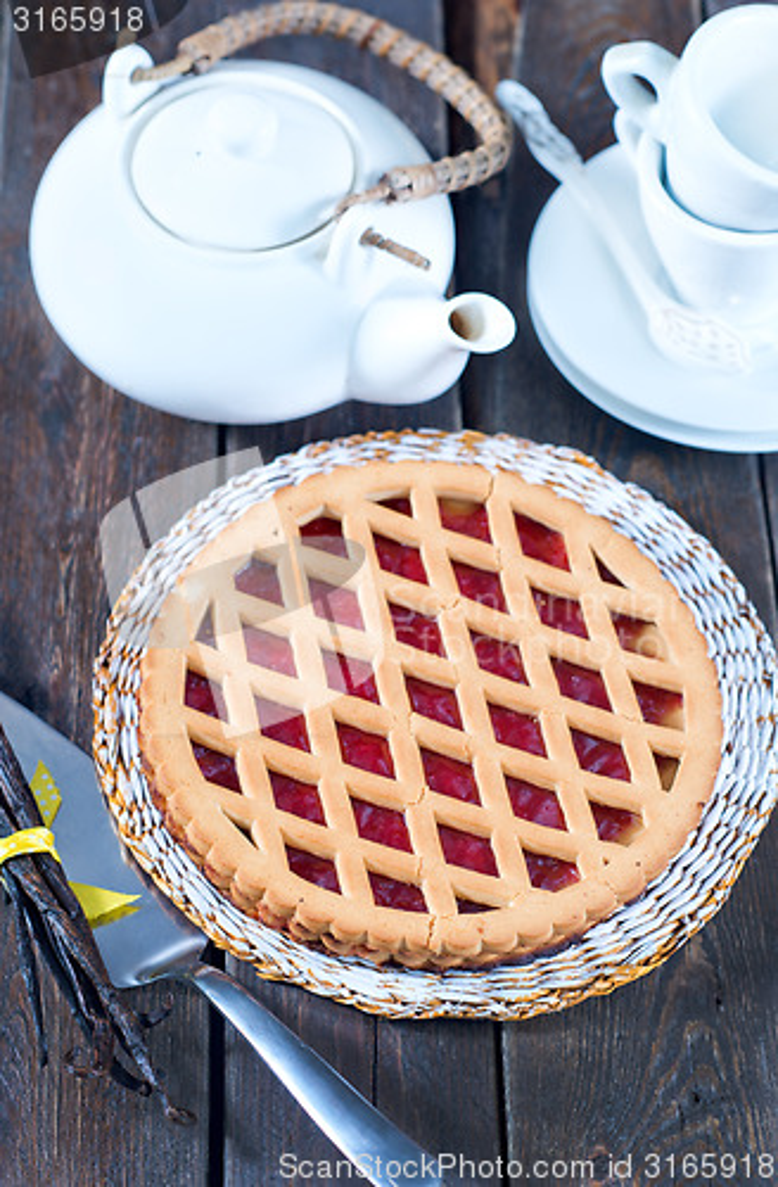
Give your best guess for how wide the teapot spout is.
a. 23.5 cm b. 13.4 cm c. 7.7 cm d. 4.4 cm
d
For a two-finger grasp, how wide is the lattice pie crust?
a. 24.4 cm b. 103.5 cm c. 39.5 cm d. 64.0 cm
a
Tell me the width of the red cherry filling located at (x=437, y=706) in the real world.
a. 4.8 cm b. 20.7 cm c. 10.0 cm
b
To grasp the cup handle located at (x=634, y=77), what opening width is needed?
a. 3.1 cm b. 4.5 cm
a
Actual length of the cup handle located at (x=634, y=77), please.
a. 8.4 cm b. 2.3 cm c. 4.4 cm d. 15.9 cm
c
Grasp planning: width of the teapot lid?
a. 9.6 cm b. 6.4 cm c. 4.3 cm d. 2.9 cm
a
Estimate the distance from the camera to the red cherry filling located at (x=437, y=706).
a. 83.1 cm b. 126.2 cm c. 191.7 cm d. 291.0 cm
a
